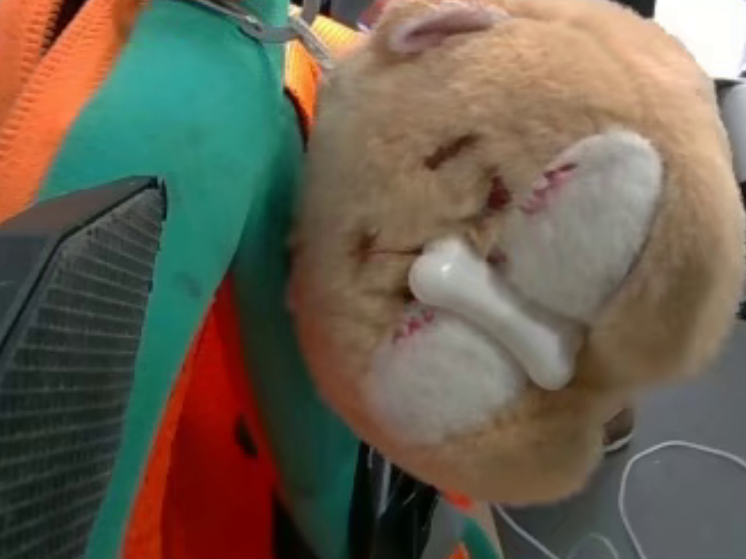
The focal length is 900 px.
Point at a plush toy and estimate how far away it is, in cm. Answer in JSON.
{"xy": [519, 249], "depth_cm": 14.0}
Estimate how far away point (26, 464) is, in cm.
6.7
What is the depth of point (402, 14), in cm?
15.6
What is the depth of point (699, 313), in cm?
13.6
